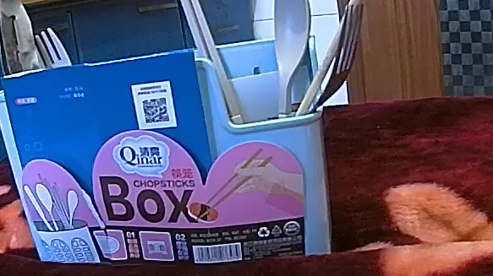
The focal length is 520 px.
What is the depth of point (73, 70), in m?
0.258
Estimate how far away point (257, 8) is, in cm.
160.4
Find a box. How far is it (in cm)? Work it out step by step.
Location: (129, 161)
Edge pixels: (150, 55), (172, 262)
Span in the image = sqrt((172 - 150)^2 + (262 - 55)^2) = 208 px
Physical span ≈ 11.2 cm
Depth = focal length * physical span / span in the image = 520 * 11.2 / 208 = 28.0 cm
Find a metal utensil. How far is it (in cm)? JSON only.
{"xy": [289, 1], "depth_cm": 28.1}
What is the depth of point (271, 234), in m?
0.274
